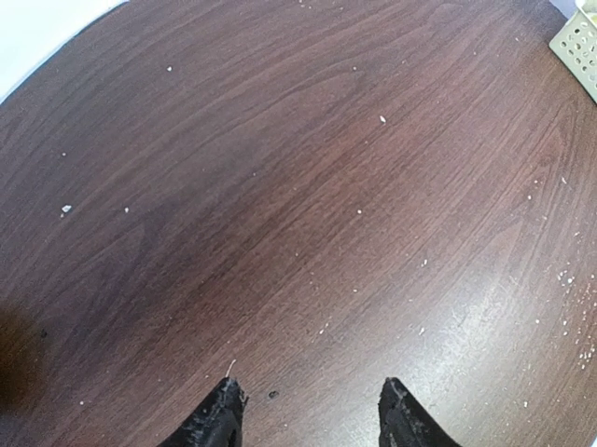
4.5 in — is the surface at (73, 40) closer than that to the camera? No
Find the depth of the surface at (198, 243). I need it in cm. Around 19.4 cm.
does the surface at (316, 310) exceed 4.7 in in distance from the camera Yes
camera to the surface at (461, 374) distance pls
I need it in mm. 194 mm.
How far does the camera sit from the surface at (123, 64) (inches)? Roughly 8.5 in.
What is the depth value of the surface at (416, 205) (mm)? 216 mm, roughly.
